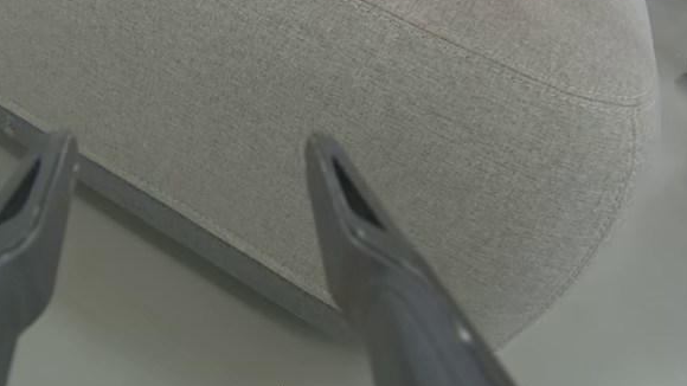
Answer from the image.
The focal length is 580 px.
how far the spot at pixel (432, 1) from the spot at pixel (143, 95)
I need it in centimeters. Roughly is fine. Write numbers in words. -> Twenty centimetres
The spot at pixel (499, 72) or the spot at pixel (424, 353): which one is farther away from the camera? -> The spot at pixel (499, 72)
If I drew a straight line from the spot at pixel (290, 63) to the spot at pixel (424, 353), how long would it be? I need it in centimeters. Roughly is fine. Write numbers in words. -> Twenty-eight centimetres
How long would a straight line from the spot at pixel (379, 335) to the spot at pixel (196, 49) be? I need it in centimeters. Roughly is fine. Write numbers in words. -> Thirty centimetres
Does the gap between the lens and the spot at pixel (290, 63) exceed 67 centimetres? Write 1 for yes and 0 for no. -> 0
